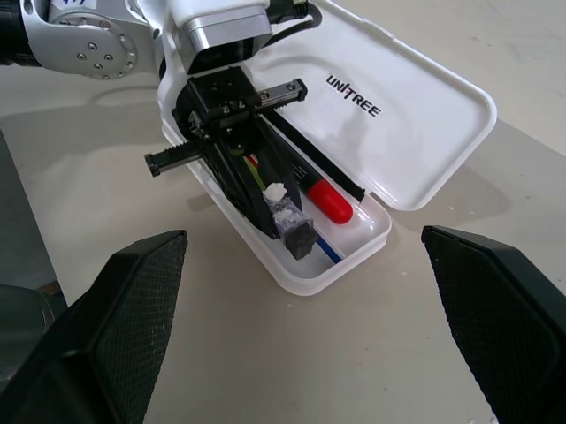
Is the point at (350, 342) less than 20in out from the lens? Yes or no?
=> yes
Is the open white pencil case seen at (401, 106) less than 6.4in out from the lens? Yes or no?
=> no
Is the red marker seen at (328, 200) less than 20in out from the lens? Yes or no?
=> yes
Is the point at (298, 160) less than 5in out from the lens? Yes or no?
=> no
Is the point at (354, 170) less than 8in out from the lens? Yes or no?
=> no
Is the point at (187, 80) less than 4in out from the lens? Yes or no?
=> no
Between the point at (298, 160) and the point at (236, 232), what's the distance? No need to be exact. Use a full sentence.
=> The distance of the point at (298, 160) from the point at (236, 232) is about 3in.
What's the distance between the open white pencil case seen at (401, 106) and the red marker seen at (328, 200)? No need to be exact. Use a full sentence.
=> Taking depth into account, the open white pencil case seen at (401, 106) and the red marker seen at (328, 200) are 4in apart.
